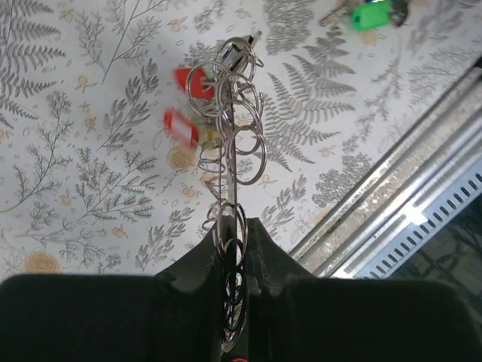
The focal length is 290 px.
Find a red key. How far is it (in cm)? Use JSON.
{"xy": [183, 130], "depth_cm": 31.2}
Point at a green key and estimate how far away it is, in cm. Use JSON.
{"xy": [370, 15], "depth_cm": 27.6}
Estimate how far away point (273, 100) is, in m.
0.31
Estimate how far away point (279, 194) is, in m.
0.35
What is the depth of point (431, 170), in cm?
35.0
